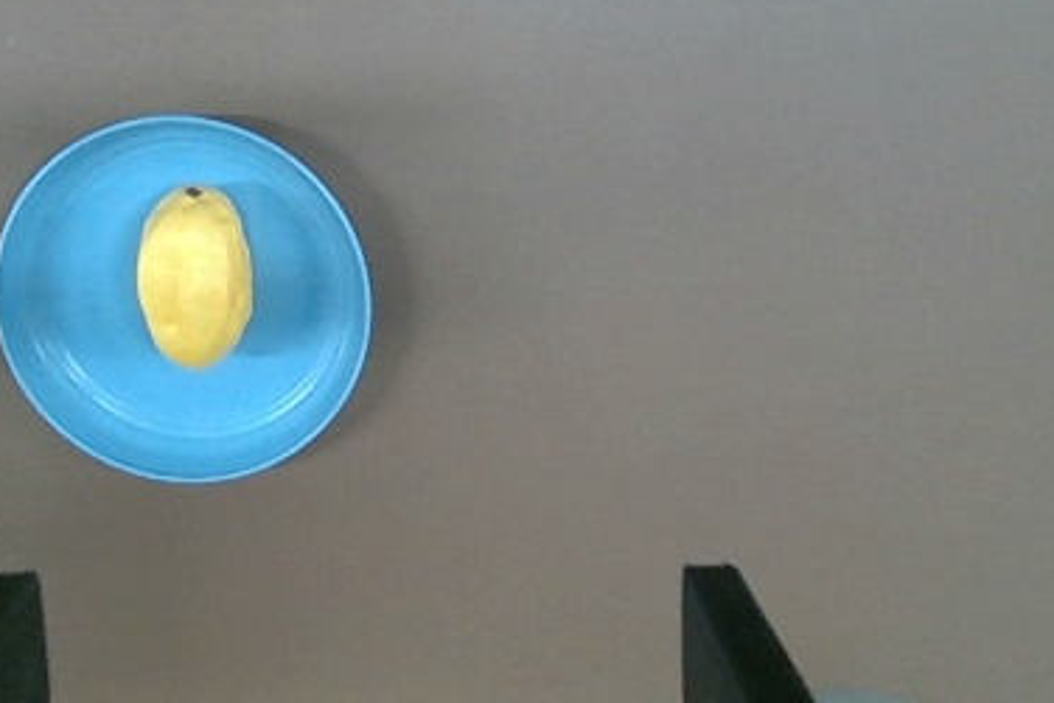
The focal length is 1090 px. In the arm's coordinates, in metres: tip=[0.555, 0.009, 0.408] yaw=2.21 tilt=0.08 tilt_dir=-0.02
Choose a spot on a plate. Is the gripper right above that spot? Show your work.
Plate: pixel (158, 418)
Going straight down, the gripper lands at: (446, 165)
Error right in the image ≈ -0.157 m
Error up in the image ≈ -0.136 m
Image right, in the arm's axes = (cos(yaw), sin(yaw)) = (cos(2.21), sin(2.21)) = (-0.597, 0.803)
Image up, in the arm's axes = (-sin(yaw), cos(yaw)) = (-0.803, -0.597)
Move = error right · image right + error up · image up = -0.157 · (-0.597, 0.803) + (-0.136) · (-0.803, -0.597) = (0.203, -0.045) m
Target = tip + move = (0.555, 0.009) + (0.203, -0.045) = (0.758, -0.036) m
Length of the move = √(0.203² + (-0.045)²) = 0.208 m
Lined up (within 0.02 m)? 0.208 ≥ 0.02, so no
